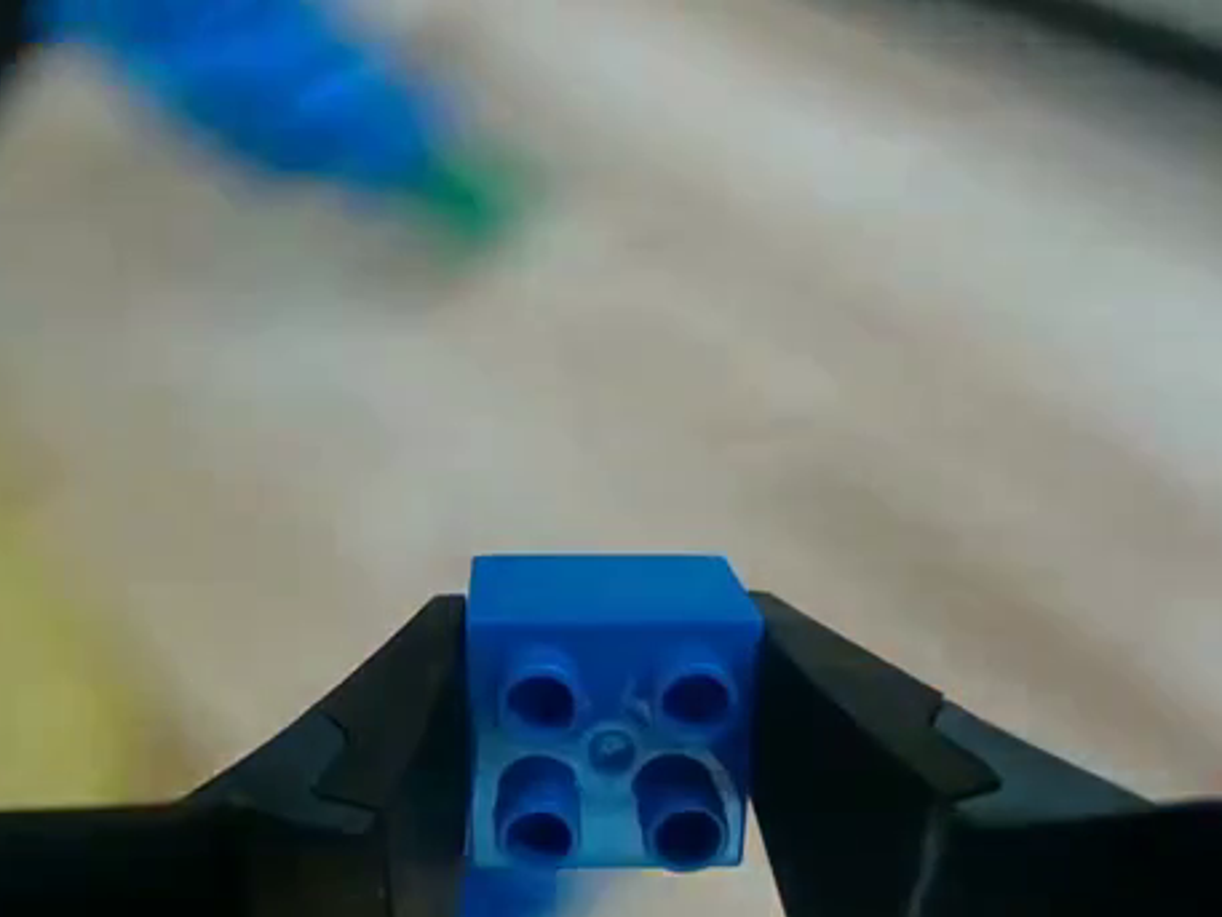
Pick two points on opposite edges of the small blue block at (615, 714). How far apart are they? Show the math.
Real span ~ 3.4 cm
Endpoints: (615, 557), (615, 867)
Span in pixels = 867 - 557 = 310 px
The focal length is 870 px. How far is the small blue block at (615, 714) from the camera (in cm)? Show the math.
Distance from the camera = focal length * real span / span in pixels = 870 * 3.4 / 310 = 9.5 cm
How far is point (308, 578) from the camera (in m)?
0.293
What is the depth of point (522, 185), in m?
0.293
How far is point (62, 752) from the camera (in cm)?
31.5
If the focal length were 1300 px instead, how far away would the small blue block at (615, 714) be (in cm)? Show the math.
Distance from the camera = focal length * real span / span in pixels = 1300 * 3.4 / 310 = 14.3 cm
